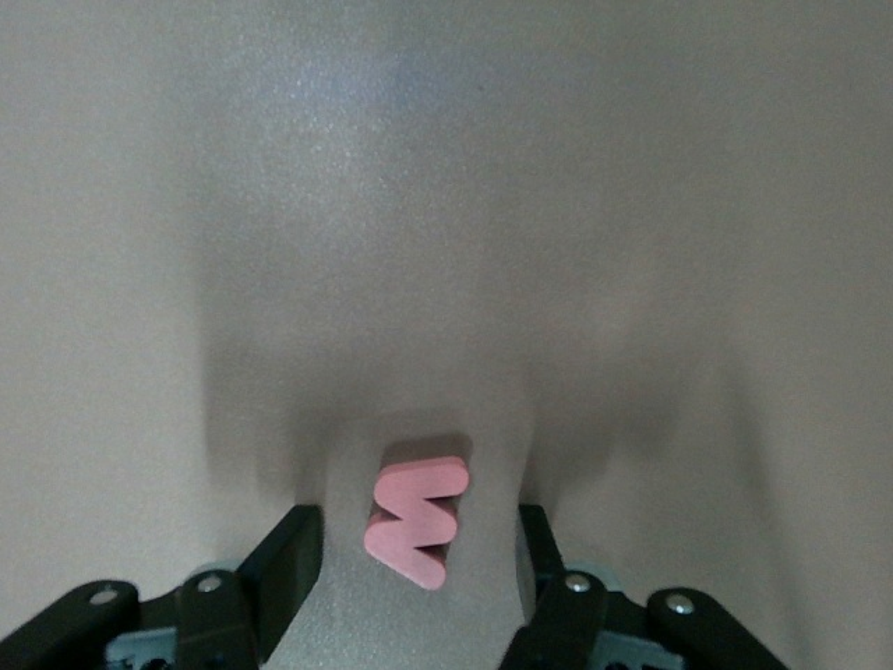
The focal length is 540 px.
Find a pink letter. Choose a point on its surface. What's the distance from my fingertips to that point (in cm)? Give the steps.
Where the fingertips would meet: at (416, 545), depth ~ 16.4 cm
Pink letter: at (417, 521), depth ~ 14.4 cm
Forward = object depth - fingertip depth = 14.4 - 16.4 = -2.0 cm
Right of the fingertips ~ 0.2 cm
Down from the fingertips ~ -1.4 cm
Straight-line distance = sqrt(forward**2 + right**2 + down**2) = sqrt((-2.0)**2 + 0.2**2 + (-1.4)**2) = 2.4 cm
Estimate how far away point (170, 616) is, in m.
0.107
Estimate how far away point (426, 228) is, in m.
0.142
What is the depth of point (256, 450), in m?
0.148
